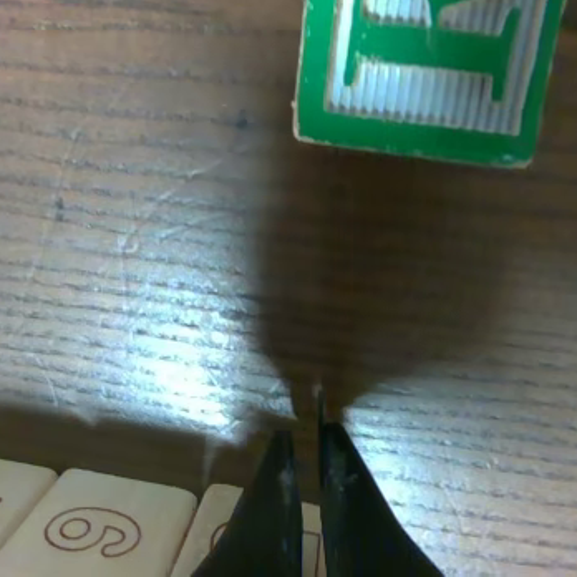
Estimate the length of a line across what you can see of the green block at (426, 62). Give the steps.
True size ≈ 2.8 cm
Endpoints: (300, 50), (548, 75)
Size in pixels = sqrt((548 - 300)^2 + (75 - 50)^2) = 249 px
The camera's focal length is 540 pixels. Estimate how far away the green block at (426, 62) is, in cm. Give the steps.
Distance from the camera = focal length * true size / size in pixels = 540 * 2.8 / 249 = 6.1 cm
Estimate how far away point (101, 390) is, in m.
0.111
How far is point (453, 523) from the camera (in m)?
0.111
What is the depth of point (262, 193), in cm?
9.6
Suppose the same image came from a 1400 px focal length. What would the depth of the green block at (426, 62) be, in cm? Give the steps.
Distance from the camera = focal length * true size / size in pixels = 1400 * 2.8 / 249 = 15.7 cm
